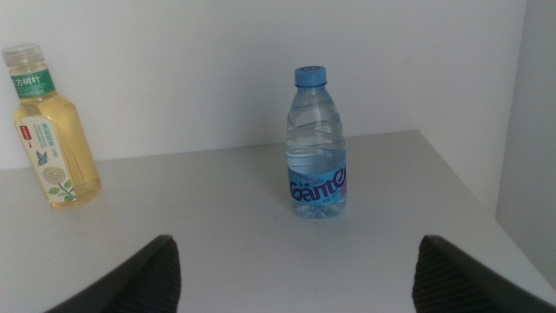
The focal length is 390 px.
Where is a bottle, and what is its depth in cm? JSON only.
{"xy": [49, 129], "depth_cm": 47.7}
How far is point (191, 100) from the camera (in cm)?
61.3
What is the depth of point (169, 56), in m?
0.580
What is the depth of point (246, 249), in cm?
40.2
